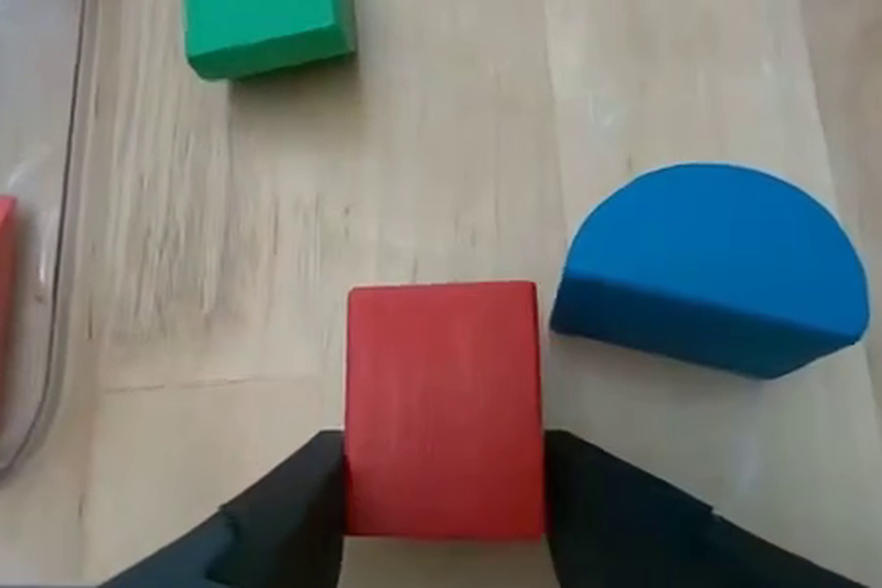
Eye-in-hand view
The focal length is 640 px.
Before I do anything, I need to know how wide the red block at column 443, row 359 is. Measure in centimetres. 2.8 cm
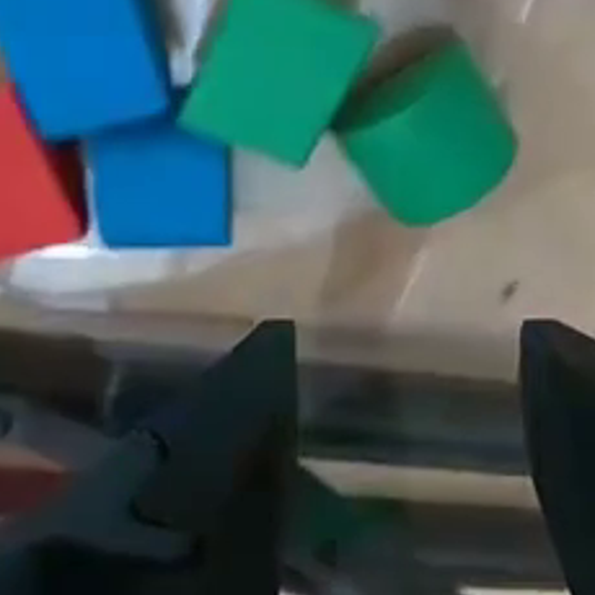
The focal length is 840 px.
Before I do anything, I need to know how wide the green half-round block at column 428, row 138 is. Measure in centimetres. 3.6 cm
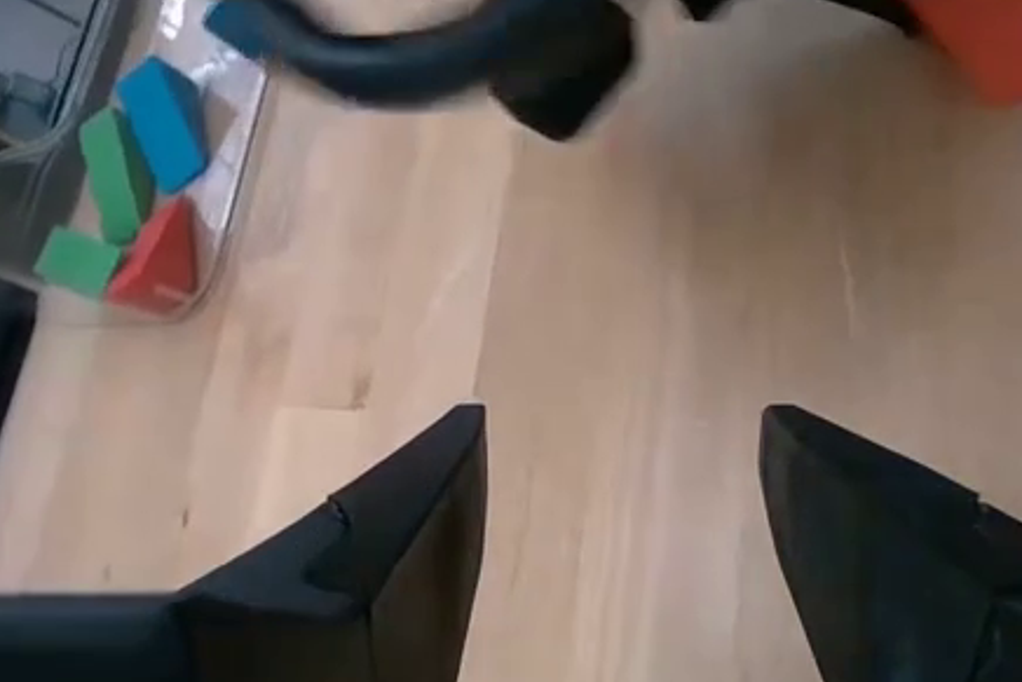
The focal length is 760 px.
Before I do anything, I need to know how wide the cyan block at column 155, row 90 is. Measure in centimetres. 3.5 cm
